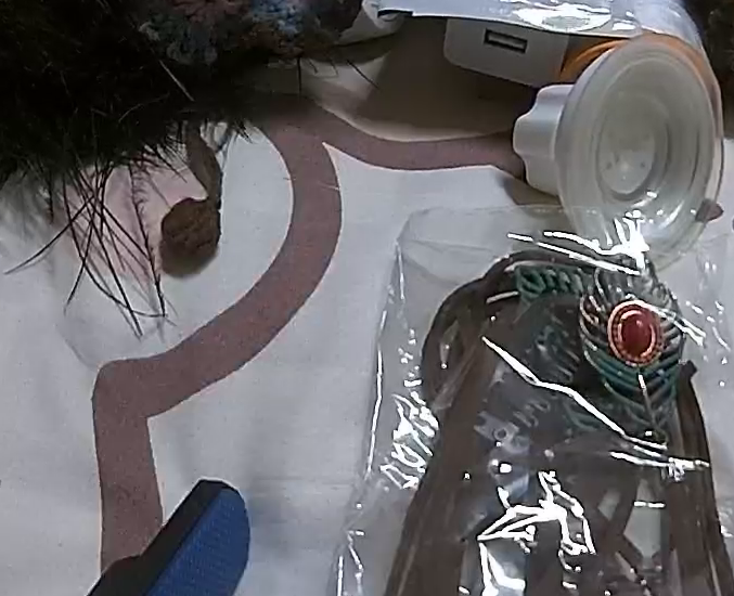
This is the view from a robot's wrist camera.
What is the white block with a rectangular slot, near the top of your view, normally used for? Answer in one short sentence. It looks like a USB power adapter, which is used to charge devices.
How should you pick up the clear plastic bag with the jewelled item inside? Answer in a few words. Gently, by the bag's edge.
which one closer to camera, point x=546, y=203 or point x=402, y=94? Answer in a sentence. Of point x=546, y=203 and point x=402, y=94, the one in front from the camera's view is point x=546, y=203.
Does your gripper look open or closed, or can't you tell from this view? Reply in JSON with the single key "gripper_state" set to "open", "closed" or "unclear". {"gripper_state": "unclear"}
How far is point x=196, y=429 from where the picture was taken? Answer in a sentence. In this image, the depth of point x=196, y=429 is roughly 0.13 meters.
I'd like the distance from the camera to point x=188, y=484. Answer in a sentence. Point x=188, y=484 appears at a camera distance of 0.12 meters.
